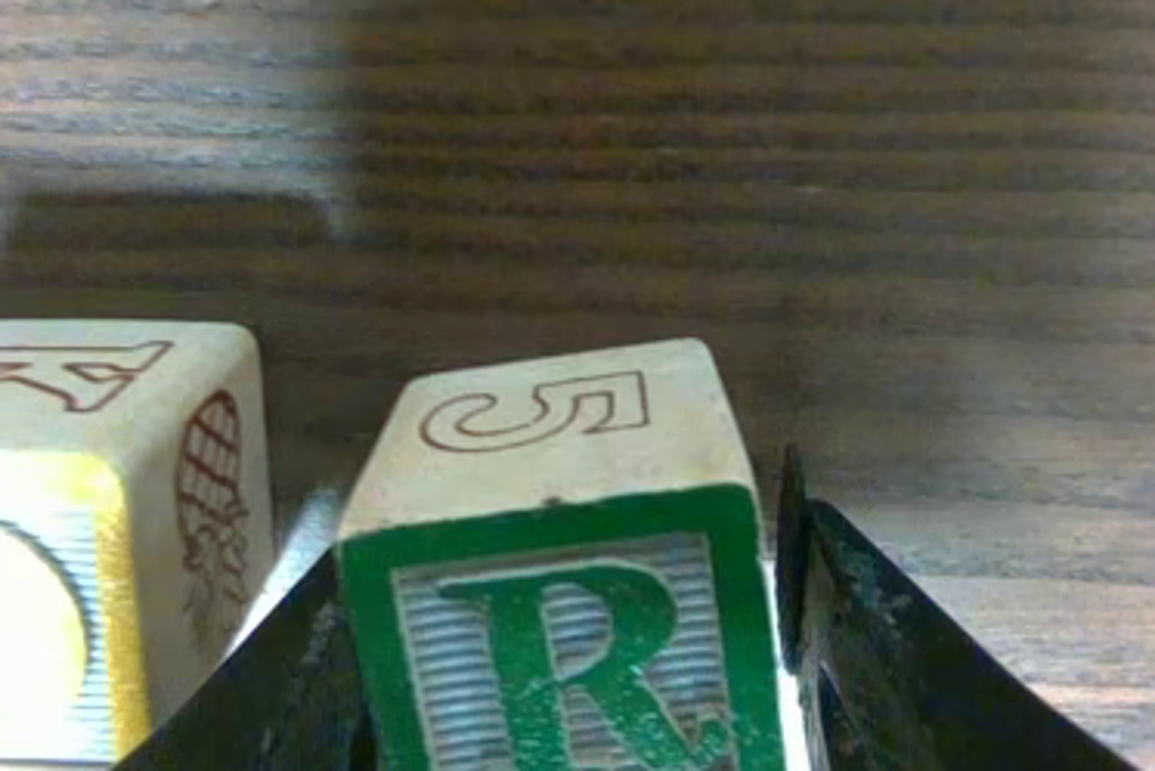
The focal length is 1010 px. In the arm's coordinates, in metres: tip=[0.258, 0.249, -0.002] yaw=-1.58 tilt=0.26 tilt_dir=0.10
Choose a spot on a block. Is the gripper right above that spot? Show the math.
Block: pixel (549, 527)
Spot straight below the gripper: (566, 609)
Error right in the image ≈ -0.001 m
Error up in the image ≈ 0.014 m
Image right, in the arm's axes = (cos(yaw), sin(yaw)) = (cos(-1.58), sin(-1.58)) = (-0.009, -1.000)
Image up, in the arm's axes = (-sin(yaw), cos(yaw)) = (1.000, -0.009)
Move = error right × image right + error up × image up = -0.001 × (-0.009, -1.000) + 0.014 × (1.000, -0.009) = (0.014, 0.001) m
New position = tip + move = (0.258, 0.249) + (0.014, 0.001) = (0.272, 0.250) m
Length of the move = √(0.014² + 0.001²) = 0.014 m
Lined up (within 0.02 m)? 0.014 < 0.02, so yes
